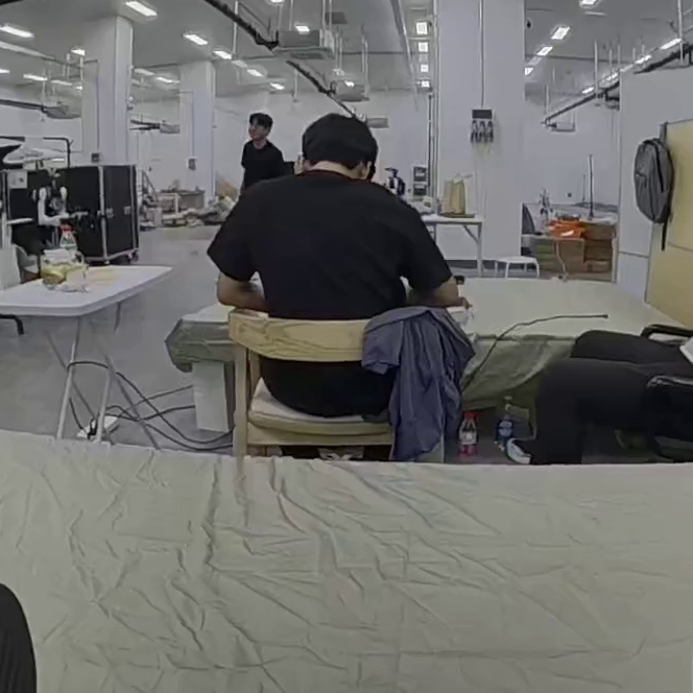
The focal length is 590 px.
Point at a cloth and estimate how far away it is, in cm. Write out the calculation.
Location: (417, 345)
Edge pixels: (401, 309), (445, 441)
Span in pixels = sqrt((445 - 401)**2 + (441 - 309)**2) = 139 px
Real span ~ 33.4 cm
Distance = focal length * real span / span in pixels = 590 * 33.4 / 139 = 141.8 cm
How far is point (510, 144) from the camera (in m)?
6.397
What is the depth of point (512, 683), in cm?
56.4
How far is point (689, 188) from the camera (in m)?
2.689
